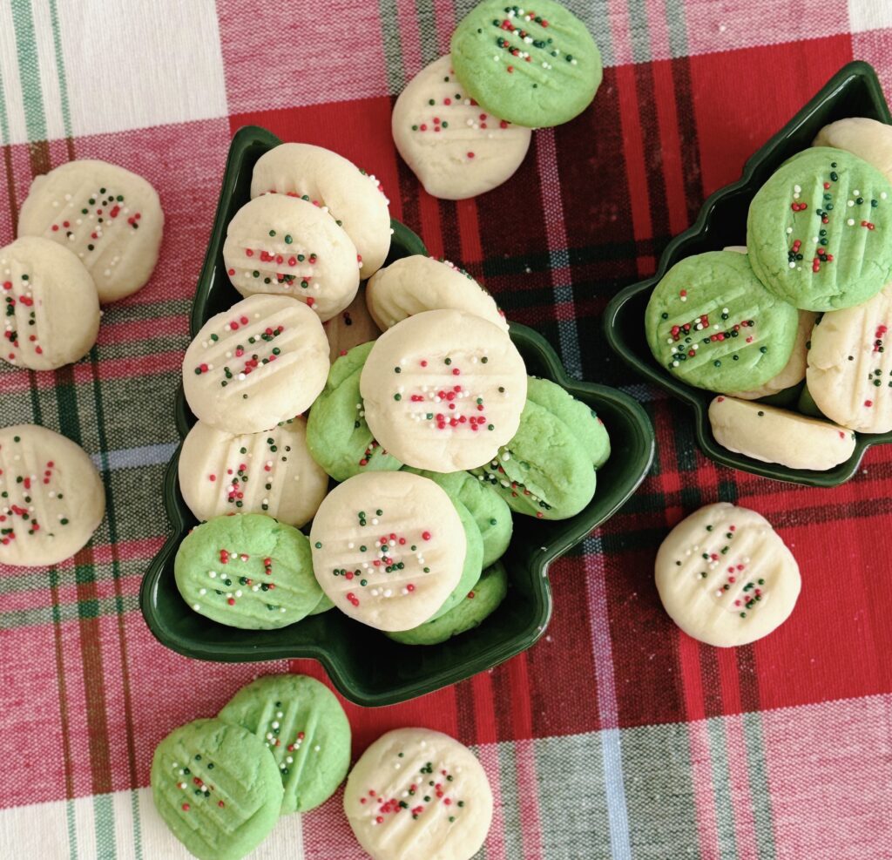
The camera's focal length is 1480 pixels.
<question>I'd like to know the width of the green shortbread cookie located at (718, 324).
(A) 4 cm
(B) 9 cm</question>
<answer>A</answer>
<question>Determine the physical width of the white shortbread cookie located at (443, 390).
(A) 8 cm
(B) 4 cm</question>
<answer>B</answer>
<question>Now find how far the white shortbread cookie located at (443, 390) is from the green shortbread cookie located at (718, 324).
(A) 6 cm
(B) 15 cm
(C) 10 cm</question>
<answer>C</answer>
